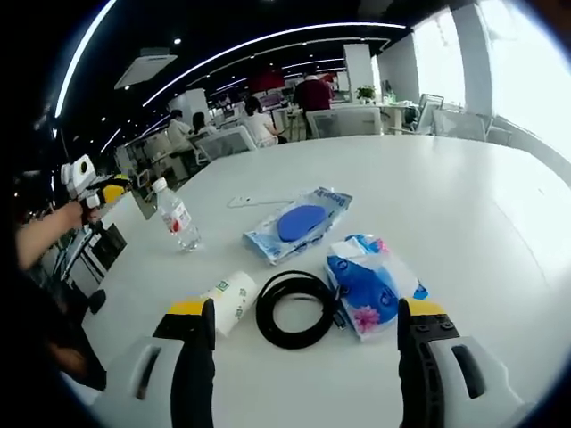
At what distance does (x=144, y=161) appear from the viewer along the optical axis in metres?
2.809

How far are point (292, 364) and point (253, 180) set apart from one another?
0.590 metres

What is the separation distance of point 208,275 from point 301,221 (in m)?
0.221

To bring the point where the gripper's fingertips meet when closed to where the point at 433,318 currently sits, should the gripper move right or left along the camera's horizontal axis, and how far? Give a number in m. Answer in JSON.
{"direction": "right", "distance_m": 0.056}

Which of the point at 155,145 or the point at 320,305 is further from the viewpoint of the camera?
the point at 155,145

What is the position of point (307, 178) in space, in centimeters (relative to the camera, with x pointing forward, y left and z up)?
(57.8, -2.4, 12.1)

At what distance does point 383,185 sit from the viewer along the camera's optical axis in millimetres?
464

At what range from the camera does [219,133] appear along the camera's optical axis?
0.956 meters

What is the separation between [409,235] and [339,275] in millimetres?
166

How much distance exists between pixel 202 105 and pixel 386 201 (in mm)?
3835

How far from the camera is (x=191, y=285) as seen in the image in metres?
0.315

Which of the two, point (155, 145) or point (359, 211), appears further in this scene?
point (155, 145)

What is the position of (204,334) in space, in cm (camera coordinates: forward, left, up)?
(6.7, 4.4, -5.5)

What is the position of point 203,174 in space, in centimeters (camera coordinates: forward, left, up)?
(92.2, 52.4, 23.8)

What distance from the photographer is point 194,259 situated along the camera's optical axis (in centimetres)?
37.4

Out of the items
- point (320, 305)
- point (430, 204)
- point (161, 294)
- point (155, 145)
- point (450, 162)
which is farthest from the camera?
point (155, 145)

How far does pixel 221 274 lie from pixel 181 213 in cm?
16.1

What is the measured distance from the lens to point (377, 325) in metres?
0.187

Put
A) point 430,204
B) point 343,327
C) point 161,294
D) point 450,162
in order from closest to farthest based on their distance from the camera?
point 343,327 → point 161,294 → point 430,204 → point 450,162

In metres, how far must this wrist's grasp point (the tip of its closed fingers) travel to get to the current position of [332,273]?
0.145

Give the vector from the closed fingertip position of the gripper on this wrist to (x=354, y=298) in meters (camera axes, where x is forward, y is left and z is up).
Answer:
(0.092, -0.059, -0.048)

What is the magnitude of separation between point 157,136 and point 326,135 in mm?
3487

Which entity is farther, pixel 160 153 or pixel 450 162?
pixel 160 153

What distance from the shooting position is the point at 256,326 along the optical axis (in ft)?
0.767

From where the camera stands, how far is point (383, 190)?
0.442 metres

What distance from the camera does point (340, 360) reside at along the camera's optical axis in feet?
0.576

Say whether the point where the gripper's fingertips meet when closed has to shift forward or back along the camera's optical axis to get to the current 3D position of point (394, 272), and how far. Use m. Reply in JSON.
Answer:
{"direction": "forward", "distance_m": 0.059}
